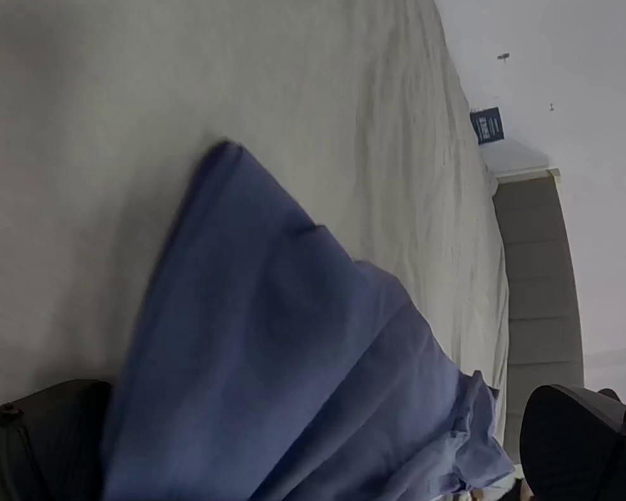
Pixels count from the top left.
**Question:** What distance is the spot at pixel x=486, y=348 from the camera at, in cm?
**Answer:** About 82.6cm.

**Question:** please estimate depth for the spot at pixel x=480, y=208
Give it in cm.
**Answer:** About 89.1cm.

**Question:** From the camera, how far is the spot at pixel x=468, y=334, in cm?
**Answer:** About 60.8cm.

**Question:** How far from the camera would you say the spot at pixel x=470, y=290 is, in cm?
**Answer:** About 63.1cm.

**Question:** Please give distance of the spot at pixel x=468, y=334 from the spot at pixel x=507, y=135. Give it in cm.
**Answer:** About 103.9cm.

**Question:** distance camera the spot at pixel x=507, y=135
Give it in cm.
**Answer:** About 127.6cm.

